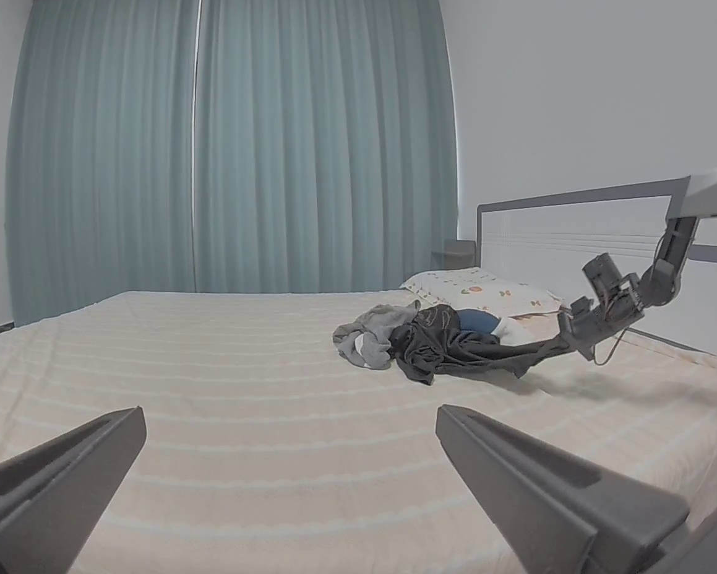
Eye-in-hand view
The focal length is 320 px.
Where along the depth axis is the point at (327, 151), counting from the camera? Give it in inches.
It's roughly 72.8in from the lens.
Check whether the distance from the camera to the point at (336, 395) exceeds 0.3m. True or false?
true
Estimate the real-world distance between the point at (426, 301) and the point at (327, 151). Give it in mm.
Straight line: 1094mm.
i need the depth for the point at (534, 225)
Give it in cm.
132.6cm or so.
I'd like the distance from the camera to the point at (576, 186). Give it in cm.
108.2cm or so.
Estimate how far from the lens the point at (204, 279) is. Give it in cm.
It's about 184.1cm away.
